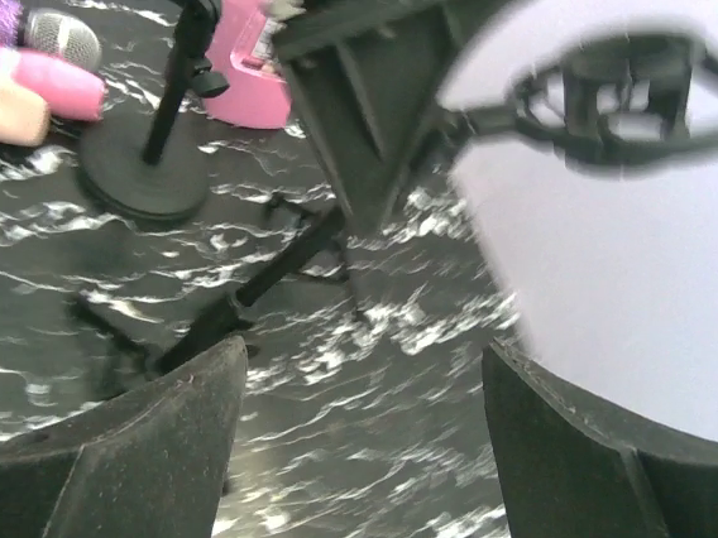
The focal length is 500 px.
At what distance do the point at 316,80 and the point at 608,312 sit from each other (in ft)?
1.739

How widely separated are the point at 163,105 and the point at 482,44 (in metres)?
0.502

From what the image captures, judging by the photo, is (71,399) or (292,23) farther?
(71,399)

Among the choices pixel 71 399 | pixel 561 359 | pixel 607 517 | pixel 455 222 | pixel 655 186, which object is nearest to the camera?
pixel 607 517

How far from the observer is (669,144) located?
0.169m

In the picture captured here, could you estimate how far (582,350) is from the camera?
2.012ft

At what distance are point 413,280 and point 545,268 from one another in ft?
0.620

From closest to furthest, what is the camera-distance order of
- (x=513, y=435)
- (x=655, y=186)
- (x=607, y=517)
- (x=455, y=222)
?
(x=607, y=517) → (x=513, y=435) → (x=655, y=186) → (x=455, y=222)

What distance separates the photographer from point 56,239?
15.07 inches

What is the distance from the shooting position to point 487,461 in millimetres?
528

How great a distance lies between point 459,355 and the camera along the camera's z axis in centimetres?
58.0

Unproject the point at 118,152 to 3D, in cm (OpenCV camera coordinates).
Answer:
(-20.6, -10.0, 42.7)

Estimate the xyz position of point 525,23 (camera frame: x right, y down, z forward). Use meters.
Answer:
(0.222, -0.328, 0.664)

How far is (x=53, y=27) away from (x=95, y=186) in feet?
0.457

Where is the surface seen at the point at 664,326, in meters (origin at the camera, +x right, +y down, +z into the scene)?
(0.343, 0.064, 0.544)

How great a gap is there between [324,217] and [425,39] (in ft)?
0.285

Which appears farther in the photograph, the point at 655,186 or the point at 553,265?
the point at 553,265

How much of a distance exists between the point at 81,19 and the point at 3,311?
317 millimetres

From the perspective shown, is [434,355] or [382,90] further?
[434,355]

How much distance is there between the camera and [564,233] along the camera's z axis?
24.77 inches

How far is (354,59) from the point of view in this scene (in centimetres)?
17.8

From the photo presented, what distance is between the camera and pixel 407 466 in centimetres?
46.6

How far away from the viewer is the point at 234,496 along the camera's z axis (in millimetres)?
367
